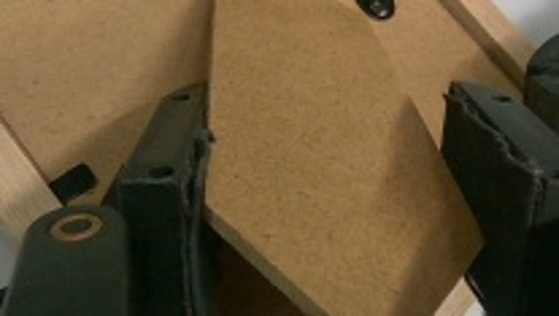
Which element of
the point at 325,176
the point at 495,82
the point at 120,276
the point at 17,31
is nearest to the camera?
the point at 120,276

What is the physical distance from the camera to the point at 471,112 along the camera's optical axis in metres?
0.084

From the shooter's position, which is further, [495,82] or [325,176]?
[495,82]

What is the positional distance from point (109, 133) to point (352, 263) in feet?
0.170

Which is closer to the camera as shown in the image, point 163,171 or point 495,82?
point 163,171

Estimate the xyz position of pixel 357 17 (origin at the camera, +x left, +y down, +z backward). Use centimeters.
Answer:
(-1.5, -2.7, -11.2)

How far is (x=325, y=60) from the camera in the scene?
0.098 m

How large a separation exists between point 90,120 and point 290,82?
3.6cm

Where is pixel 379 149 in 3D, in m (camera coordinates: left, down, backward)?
(-0.015, -0.001, -0.086)

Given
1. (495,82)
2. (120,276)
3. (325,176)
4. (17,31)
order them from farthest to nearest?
(495,82) > (17,31) > (325,176) > (120,276)

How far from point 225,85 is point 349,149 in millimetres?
21

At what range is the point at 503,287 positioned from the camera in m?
0.075

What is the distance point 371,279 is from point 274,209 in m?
0.014

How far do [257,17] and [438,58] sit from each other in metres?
0.051

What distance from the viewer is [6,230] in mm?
90

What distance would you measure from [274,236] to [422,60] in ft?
0.248

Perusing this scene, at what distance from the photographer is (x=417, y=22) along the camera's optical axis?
0.444 ft

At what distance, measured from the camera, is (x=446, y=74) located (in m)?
0.133

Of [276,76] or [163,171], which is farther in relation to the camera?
[276,76]

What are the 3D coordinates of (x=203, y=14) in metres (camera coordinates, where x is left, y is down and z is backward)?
(0.015, -0.029, -0.116)

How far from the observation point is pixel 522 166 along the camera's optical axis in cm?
7.0

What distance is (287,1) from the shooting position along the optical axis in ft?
0.357

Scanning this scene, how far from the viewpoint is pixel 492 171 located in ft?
0.252
